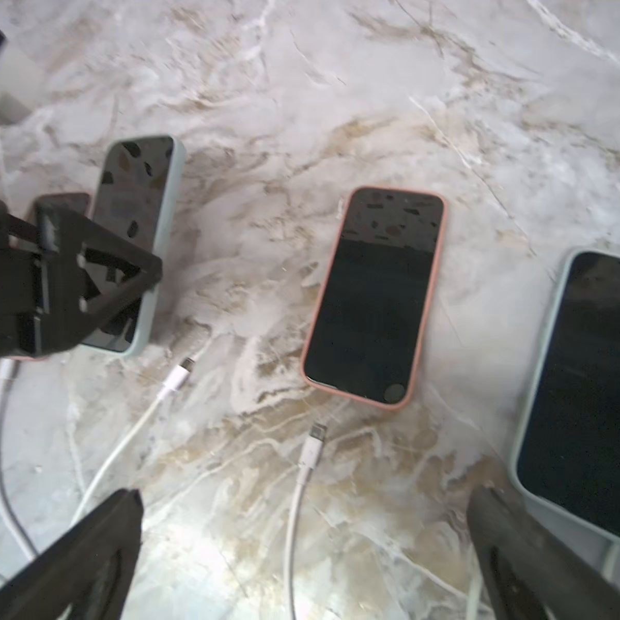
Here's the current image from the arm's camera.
**Edge to edge, how wide is the pink-cased phone at (377,296)?
A) 11.7 cm B) 7.3 cm C) 18.8 cm**
B

**From where the camera stands, is the bigger pale-cased phone at (616,397) or the grey marble tabletop at (357,107) closer?
A) the bigger pale-cased phone B) the grey marble tabletop**
A

**Please report the distance between the lens and the pink-cased phone at (377,296).
A) 88.6 cm B) 23.9 cm C) 12.4 cm D) 46.0 cm**
B

**Can you estimate how long the pink-cased phone at (377,296) is?
A) 8.6 cm B) 5.0 cm C) 14.7 cm D) 25.3 cm**
C

